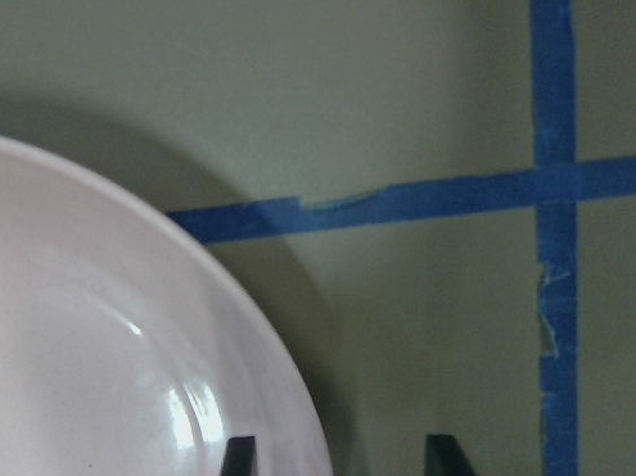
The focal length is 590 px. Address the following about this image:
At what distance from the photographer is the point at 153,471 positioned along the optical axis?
18.1 centimetres

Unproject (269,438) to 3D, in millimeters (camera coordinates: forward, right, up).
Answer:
(172, -14, -59)

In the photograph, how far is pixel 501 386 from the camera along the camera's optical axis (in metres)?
0.187

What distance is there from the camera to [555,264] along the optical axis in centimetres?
17.9

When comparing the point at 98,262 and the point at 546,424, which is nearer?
the point at 98,262

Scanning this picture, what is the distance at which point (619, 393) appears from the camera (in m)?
0.186

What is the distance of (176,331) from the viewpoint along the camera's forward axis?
171 mm

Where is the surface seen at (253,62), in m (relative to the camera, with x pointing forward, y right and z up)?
(0.175, -0.019, 0.051)

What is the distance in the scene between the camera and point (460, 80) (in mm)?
171

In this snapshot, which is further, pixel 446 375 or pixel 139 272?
pixel 446 375

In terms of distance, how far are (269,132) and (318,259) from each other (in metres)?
0.041

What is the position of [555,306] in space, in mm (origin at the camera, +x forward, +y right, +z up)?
(181, 71, -21)

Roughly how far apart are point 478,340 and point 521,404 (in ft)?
0.084

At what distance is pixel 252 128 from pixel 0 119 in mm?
80

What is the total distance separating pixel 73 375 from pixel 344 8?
134 mm

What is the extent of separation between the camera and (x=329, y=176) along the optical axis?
179 mm

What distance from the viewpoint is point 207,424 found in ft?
0.580

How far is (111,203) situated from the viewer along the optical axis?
0.523 ft

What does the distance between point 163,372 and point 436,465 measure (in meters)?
0.082

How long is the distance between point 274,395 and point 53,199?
0.082 meters
